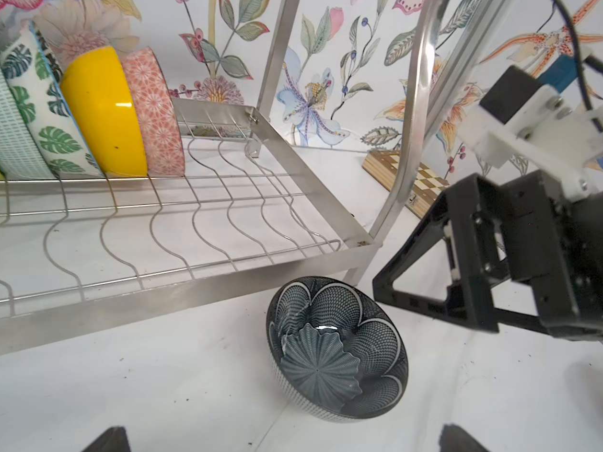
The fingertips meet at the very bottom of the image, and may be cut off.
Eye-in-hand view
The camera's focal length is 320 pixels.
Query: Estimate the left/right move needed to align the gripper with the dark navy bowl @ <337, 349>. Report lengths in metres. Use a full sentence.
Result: Lining my fingers up with the dark navy bowl @ <337, 349> takes a sideways move of 0.050 metres right.
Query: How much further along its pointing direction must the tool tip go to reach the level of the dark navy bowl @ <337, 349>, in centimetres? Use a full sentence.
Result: In the gripper's forward direction, the gap from the tips to the dark navy bowl @ <337, 349> measures 16.5 centimetres.
